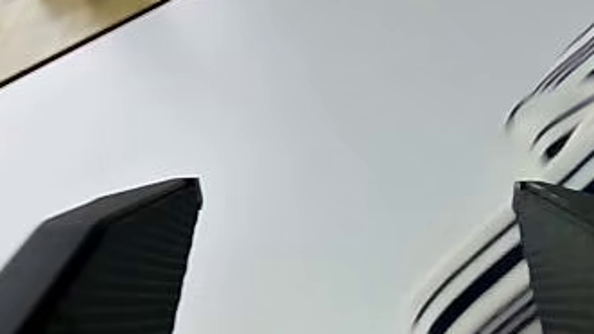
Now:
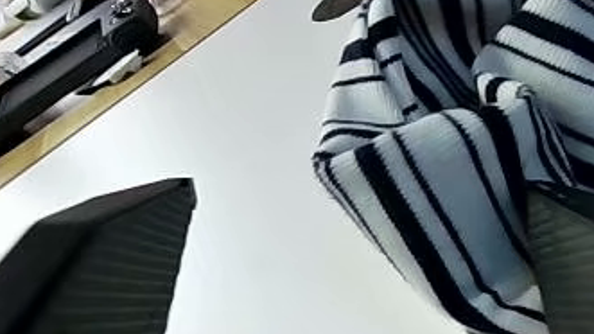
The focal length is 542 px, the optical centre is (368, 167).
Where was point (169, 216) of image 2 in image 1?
on the gripper
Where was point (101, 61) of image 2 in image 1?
out of view
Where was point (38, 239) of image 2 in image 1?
on the gripper
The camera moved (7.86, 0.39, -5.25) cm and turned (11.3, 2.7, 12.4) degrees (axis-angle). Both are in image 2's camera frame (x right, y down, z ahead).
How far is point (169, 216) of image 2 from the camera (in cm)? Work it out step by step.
Same point in image 1: it moves with the camera, so can't triangulate
Estimated depth ≈ 8.8 cm
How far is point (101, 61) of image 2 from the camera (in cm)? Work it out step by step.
Same point in image 1: out of view, so can't triangulate
Estimated depth ≈ 47.2 cm
